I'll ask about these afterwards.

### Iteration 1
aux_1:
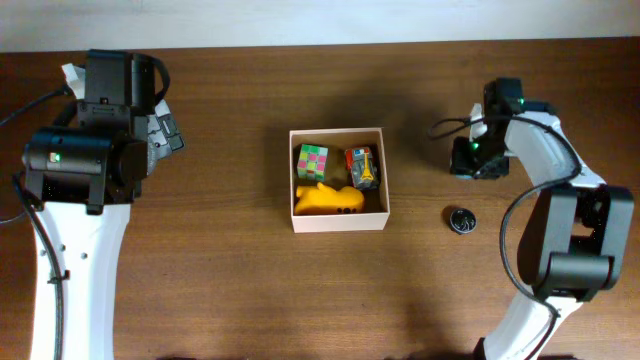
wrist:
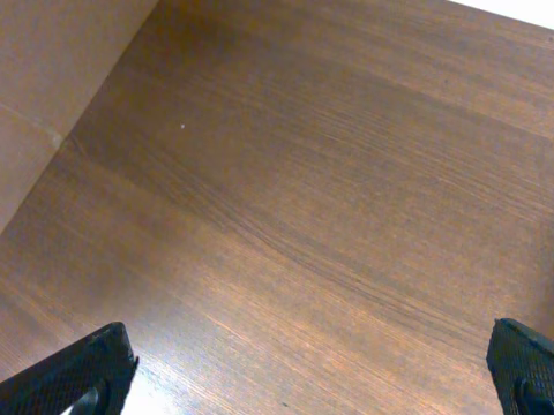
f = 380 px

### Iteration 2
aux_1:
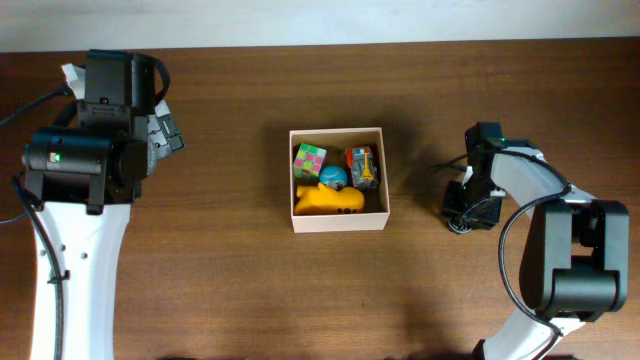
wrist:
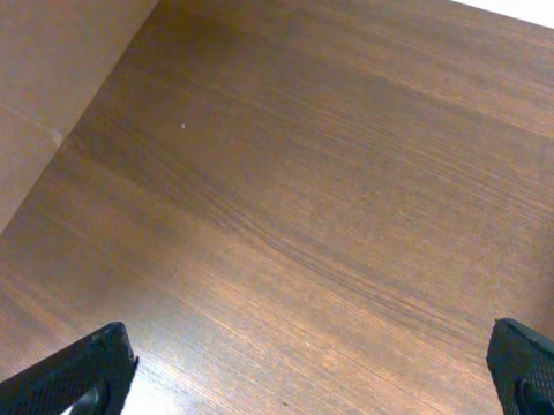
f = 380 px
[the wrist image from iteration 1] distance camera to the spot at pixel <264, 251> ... 47.3 centimeters
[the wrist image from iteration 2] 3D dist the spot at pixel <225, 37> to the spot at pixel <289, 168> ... 24.9 centimeters
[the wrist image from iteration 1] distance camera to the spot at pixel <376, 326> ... 41.2 centimeters
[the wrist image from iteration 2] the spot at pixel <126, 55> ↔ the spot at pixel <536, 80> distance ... 60.5 centimeters
